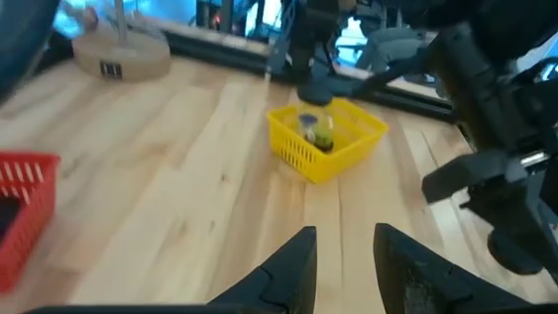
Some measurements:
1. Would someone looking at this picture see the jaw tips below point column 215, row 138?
Yes.
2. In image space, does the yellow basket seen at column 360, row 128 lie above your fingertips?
Yes.
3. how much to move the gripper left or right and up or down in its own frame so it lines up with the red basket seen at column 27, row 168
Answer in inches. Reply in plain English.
To center the red basket seen at column 27, row 168 on the tool axis, the gripper moves 10.3 inches to the left and 1.1 inches down.
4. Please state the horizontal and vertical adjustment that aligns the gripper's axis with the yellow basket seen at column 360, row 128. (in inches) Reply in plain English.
Shift 2.0 inches to the right and 1.5 inches down.
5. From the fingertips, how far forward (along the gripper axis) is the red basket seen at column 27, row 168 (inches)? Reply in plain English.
I'd say 6.4 inches.
